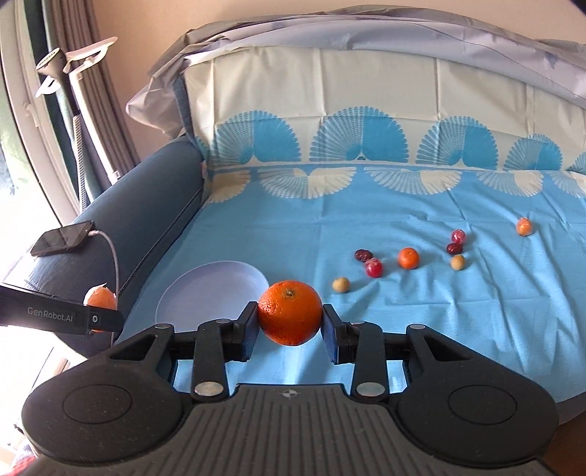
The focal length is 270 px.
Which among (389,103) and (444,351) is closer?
(444,351)

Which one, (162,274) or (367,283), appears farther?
(162,274)

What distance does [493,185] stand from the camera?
581 mm

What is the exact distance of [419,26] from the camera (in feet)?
1.61

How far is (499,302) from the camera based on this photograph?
33.6cm

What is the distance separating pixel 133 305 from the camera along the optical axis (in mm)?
451

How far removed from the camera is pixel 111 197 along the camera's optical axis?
0.51 m

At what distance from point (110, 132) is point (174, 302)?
0.90m

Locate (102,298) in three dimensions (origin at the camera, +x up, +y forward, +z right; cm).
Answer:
(-4.7, 19.7, -16.7)

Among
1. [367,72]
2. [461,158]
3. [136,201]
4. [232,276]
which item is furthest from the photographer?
[461,158]

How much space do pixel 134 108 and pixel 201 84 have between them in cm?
23.8

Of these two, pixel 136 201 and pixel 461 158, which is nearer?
pixel 136 201

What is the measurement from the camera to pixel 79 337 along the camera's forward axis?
1.075ft

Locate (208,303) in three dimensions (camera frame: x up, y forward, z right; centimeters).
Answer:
(-9.9, 44.6, -14.0)

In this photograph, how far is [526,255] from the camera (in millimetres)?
393

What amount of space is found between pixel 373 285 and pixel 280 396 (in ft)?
1.30

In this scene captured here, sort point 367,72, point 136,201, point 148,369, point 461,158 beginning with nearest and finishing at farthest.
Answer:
point 148,369 → point 136,201 → point 367,72 → point 461,158

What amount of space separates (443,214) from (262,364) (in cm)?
47.6

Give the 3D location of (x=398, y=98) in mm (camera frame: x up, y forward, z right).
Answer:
(395, 622, 288)

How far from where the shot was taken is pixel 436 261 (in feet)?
1.45

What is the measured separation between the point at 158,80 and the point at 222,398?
0.90 metres

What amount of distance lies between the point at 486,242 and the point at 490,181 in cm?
28.0

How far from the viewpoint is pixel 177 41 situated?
628mm
